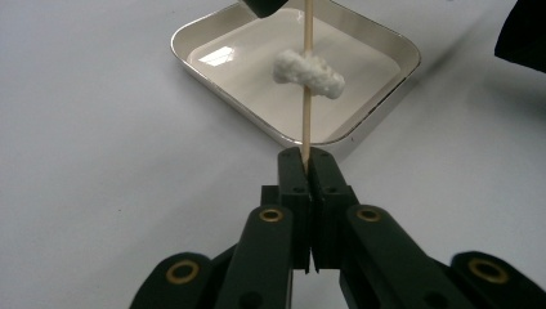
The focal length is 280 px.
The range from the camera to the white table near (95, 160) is 0.161 m.
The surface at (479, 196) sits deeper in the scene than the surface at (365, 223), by 0.099 m.
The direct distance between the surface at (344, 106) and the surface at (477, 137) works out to 0.094 m.
